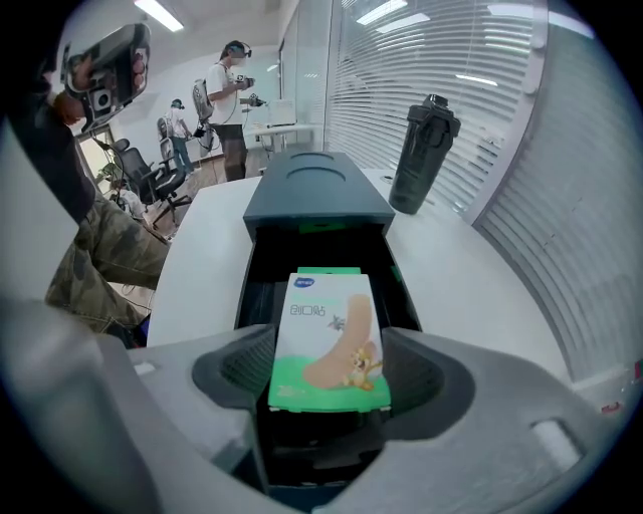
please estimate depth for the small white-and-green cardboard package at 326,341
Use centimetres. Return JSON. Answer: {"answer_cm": 7.1}
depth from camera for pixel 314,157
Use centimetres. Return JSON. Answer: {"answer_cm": 26.1}
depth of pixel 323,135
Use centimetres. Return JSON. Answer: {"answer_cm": 102.6}
